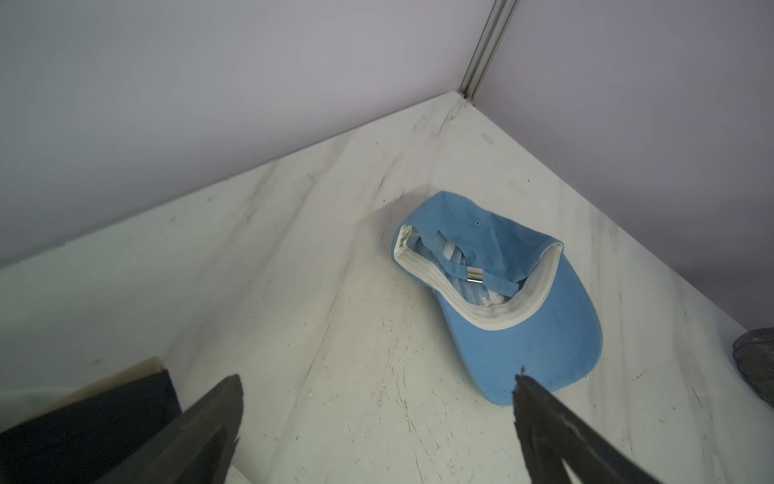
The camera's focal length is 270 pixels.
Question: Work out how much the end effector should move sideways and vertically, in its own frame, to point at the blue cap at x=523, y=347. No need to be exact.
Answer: right: 0.16 m / down: 0.16 m

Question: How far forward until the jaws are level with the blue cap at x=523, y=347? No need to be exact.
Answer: 0.16 m

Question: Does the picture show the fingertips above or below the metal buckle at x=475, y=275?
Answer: below

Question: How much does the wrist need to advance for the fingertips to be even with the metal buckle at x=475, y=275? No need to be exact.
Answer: 0.23 m

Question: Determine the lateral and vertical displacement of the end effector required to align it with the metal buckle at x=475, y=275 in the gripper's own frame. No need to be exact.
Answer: right: 0.12 m / down: 0.11 m

